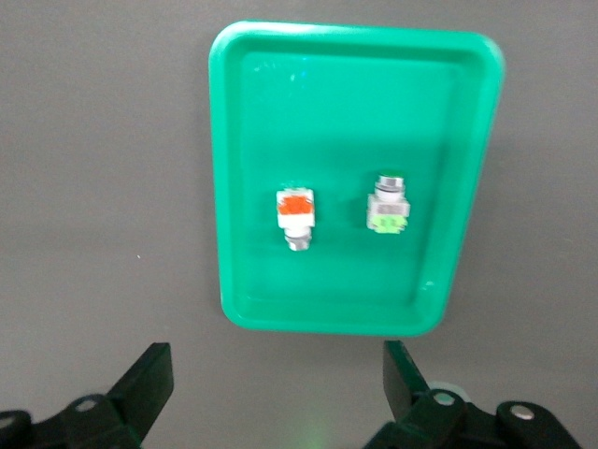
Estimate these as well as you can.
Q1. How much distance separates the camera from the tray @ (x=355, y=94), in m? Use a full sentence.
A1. The tray @ (x=355, y=94) appears at a camera distance of 0.355 m.

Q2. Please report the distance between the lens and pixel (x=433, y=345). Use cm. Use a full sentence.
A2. The camera sees pixel (x=433, y=345) at a depth of 48.6 cm.

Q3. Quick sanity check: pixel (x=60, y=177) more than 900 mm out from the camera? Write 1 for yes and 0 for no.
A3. 0

